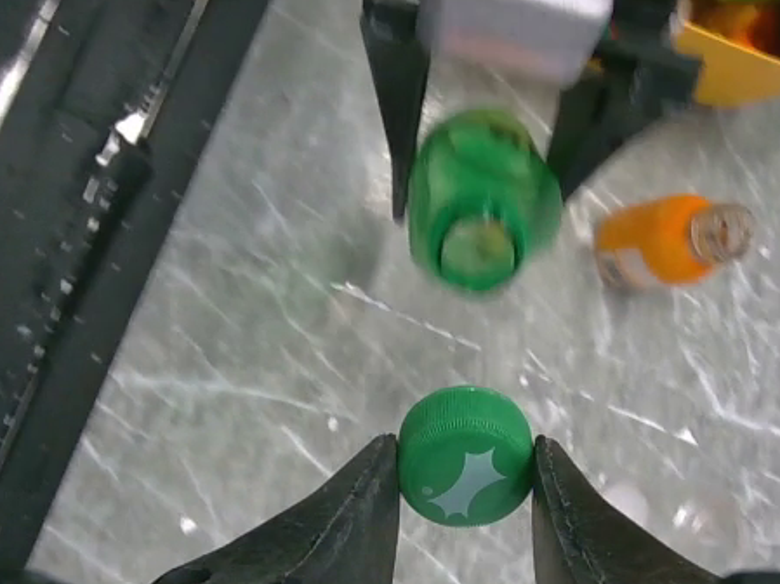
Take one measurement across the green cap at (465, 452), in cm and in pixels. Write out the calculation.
Actual size ≈ 3.0 cm
Edge pixels: (465, 386), (465, 525)
Size in the image = 525 - 386 = 139 px
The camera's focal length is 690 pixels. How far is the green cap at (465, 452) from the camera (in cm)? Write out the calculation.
Distance = focal length · actual size / size in the image = 690 · 3.0 / 139 = 14.9 cm
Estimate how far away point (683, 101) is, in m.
0.214
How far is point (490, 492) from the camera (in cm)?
14.3
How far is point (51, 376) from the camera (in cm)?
38.8
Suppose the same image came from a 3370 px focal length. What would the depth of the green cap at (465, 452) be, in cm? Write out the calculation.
Distance = focal length · actual size / size in the image = 3370 · 3.0 / 139 = 72.7 cm
